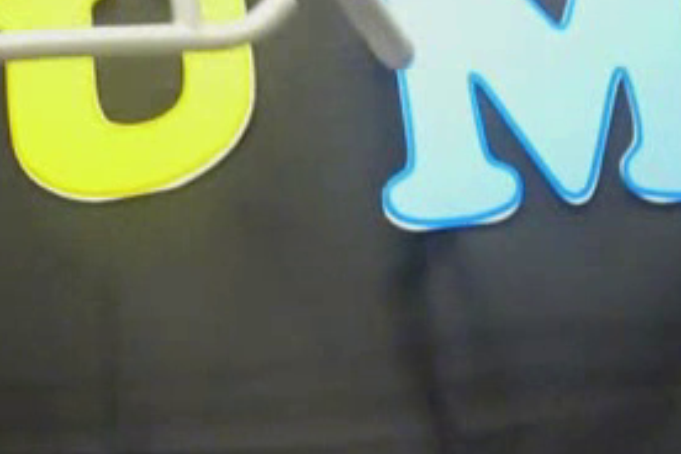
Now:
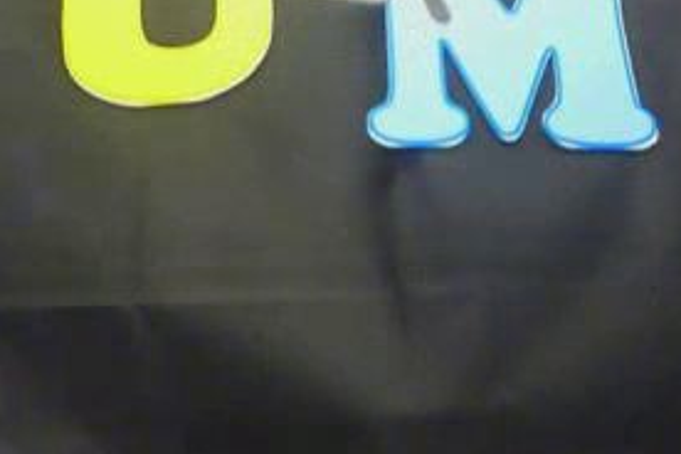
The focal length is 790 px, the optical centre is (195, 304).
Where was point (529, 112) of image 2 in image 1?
[600, 159]
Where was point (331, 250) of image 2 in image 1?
[353, 373]
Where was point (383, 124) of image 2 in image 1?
[403, 200]
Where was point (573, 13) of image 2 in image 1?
[640, 18]
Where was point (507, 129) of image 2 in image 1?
[572, 187]
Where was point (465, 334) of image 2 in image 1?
out of view
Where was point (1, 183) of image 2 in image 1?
out of view
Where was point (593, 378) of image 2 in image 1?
out of view
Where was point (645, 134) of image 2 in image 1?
out of view
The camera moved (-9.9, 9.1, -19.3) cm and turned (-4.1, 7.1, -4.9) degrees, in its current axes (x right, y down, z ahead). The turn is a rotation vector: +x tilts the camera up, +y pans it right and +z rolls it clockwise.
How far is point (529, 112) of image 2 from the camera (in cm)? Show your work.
In image 1: (600, 159)
Lens distortion: too large to triangulate
Depth ≈ 78.9 cm
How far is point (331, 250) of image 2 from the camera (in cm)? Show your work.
In image 1: (353, 373)
Lens distortion: too large to triangulate
Depth ≈ 83.6 cm
